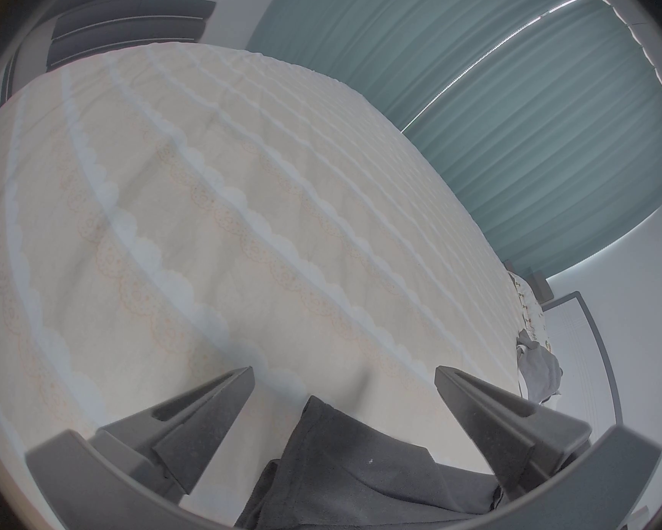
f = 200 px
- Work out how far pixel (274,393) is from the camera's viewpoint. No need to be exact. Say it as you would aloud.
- ten centimetres
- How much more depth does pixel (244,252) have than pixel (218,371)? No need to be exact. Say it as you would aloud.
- four centimetres
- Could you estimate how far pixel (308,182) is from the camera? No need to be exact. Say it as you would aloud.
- twenty-one centimetres
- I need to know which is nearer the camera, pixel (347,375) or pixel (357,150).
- pixel (347,375)
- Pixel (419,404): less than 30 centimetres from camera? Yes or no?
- yes
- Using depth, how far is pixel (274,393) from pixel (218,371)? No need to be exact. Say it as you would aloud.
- three centimetres
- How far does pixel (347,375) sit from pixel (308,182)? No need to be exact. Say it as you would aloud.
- nineteen centimetres
